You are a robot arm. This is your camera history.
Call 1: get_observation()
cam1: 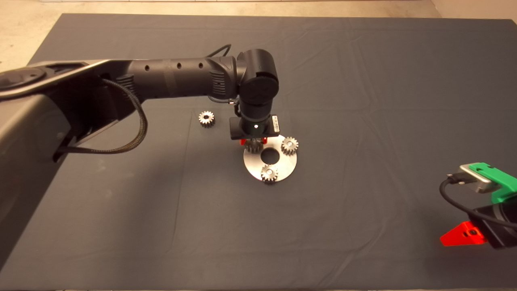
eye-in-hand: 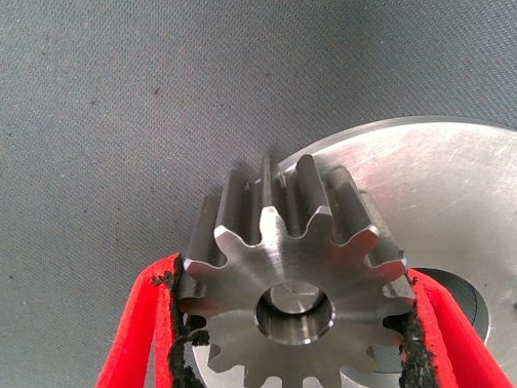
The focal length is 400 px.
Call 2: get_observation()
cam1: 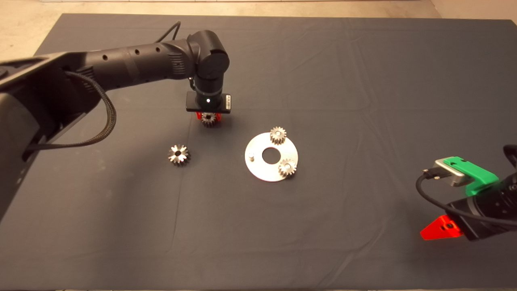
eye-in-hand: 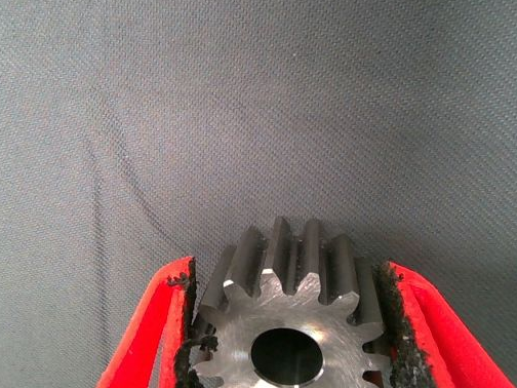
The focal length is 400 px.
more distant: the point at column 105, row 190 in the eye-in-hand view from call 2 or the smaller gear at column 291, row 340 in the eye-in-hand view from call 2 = point at column 105, row 190 in the eye-in-hand view from call 2
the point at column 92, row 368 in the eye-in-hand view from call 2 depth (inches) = 5.2
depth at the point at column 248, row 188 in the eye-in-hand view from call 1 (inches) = 3.9
